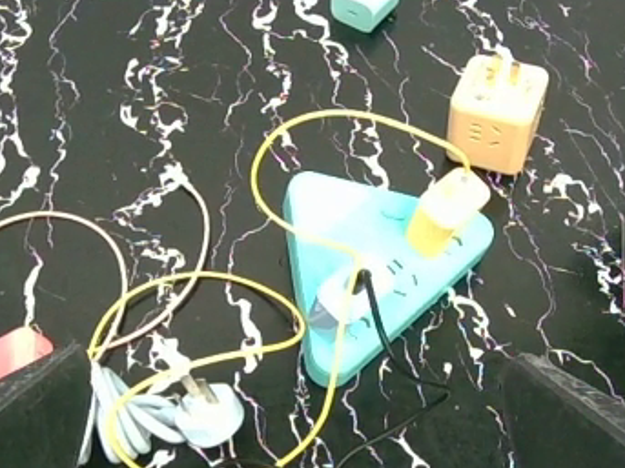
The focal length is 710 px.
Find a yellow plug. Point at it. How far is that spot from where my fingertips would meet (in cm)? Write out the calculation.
Where the fingertips would meet: pixel (299, 363), depth ≈ 14.9 cm
Yellow plug: pixel (498, 99), depth ≈ 47.6 cm
Forward = object depth − fingertip depth = 47.6 − 14.9 = 32.7 cm
Right of the fingertips ≈ 12.9 cm
Down from the fingertips ≈ -13.5 cm
Distance = √(forward² + right² + down²) = √(32.7² + 12.9² + (-13.5)²) = 37.7 cm
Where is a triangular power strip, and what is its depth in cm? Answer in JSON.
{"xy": [361, 217], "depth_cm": 44.9}
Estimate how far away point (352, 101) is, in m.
0.564
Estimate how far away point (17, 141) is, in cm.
55.0
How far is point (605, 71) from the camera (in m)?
0.573
